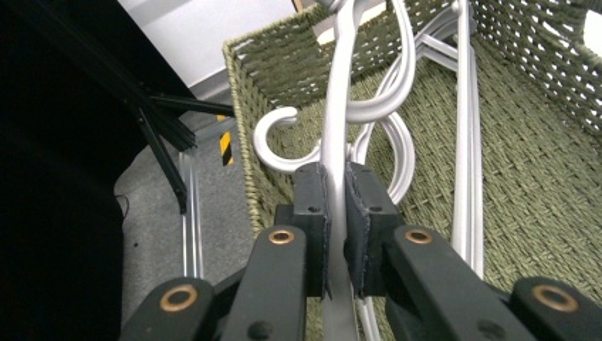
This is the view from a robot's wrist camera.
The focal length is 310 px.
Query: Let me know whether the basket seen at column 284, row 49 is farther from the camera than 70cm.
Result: no
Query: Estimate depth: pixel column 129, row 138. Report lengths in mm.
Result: roughly 1189mm
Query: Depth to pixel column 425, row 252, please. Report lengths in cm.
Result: roughly 6.7cm
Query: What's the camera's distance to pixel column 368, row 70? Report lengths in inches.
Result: roughly 14.3in
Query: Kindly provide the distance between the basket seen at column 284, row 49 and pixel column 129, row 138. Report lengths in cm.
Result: roughly 107.9cm
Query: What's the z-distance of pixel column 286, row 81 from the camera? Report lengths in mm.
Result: roughly 353mm
